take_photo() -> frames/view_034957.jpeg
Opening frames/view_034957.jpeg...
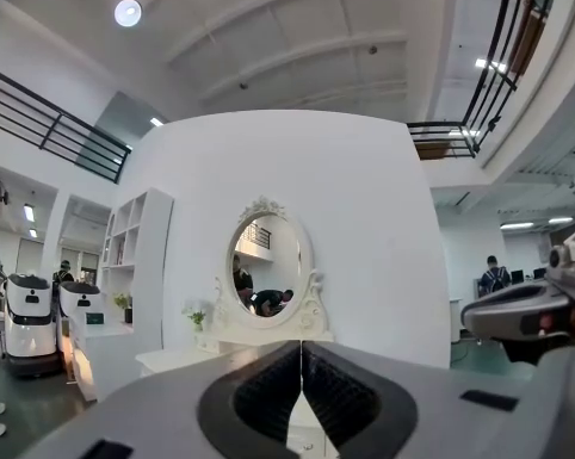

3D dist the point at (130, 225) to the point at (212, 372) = 1.90 meters
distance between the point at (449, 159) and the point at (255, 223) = 2.92 meters
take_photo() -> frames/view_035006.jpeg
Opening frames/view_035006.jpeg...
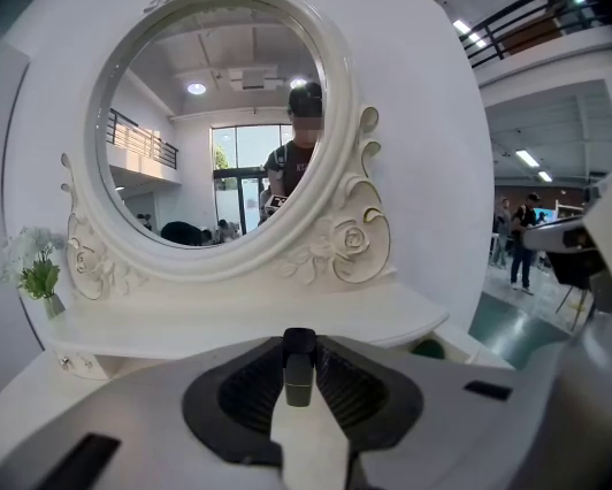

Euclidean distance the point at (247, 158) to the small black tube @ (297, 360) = 4.82 meters
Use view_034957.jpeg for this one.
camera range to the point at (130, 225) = 1.35 meters
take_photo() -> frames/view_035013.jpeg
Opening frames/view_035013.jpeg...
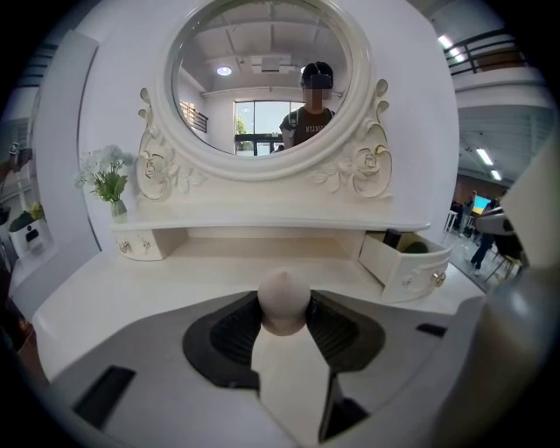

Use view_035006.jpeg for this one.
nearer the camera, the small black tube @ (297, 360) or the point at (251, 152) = The small black tube @ (297, 360)
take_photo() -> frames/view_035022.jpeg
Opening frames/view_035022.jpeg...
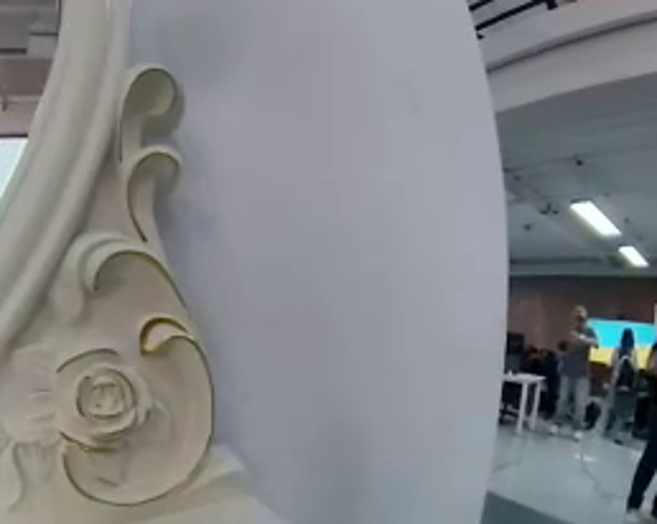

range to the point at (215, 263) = 0.34 meters
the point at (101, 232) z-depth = 0.22 meters
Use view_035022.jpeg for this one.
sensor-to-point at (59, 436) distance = 0.18 meters
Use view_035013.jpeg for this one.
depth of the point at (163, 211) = 0.24 meters
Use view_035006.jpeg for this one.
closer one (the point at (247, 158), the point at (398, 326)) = The point at (398, 326)
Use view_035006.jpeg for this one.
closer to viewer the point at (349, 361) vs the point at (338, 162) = The point at (349, 361)
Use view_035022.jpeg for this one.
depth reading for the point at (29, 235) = 0.19 meters
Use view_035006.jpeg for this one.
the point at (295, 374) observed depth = 0.09 meters
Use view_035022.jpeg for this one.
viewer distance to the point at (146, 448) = 0.22 meters
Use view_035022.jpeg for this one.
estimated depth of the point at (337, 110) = 0.48 meters
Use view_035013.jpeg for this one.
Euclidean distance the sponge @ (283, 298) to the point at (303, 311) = 0.02 meters
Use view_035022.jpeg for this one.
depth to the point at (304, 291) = 0.40 meters
